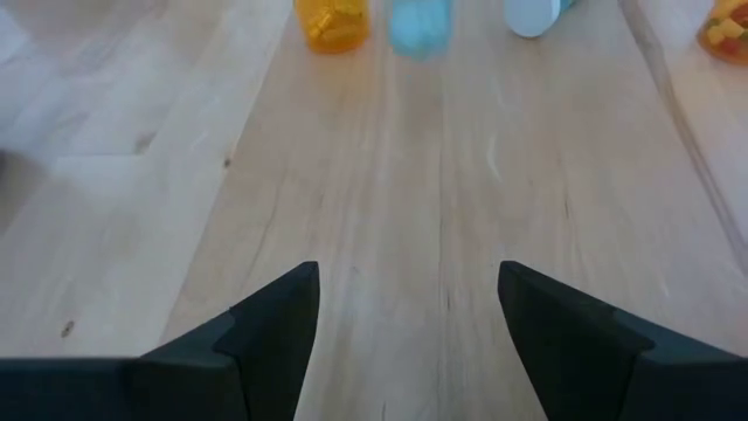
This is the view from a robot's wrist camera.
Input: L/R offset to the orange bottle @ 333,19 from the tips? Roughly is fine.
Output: 3 cm to the left.
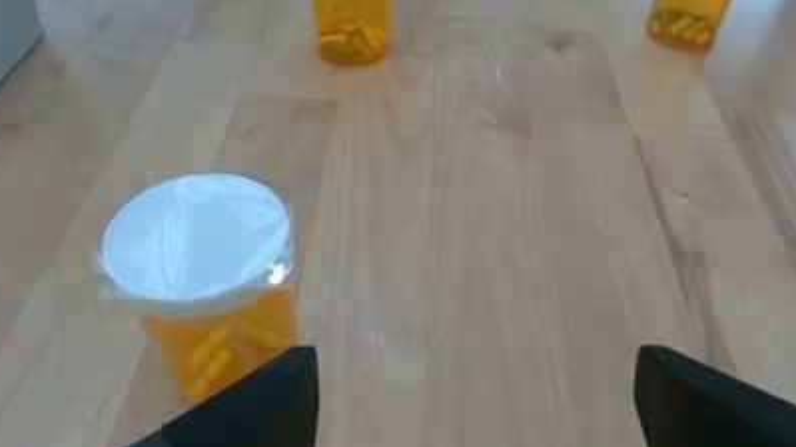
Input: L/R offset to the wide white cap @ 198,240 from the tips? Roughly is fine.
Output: 6 cm to the left.
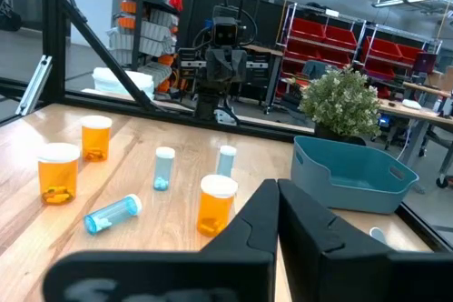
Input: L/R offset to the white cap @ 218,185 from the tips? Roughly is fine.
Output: 4 cm to the left.
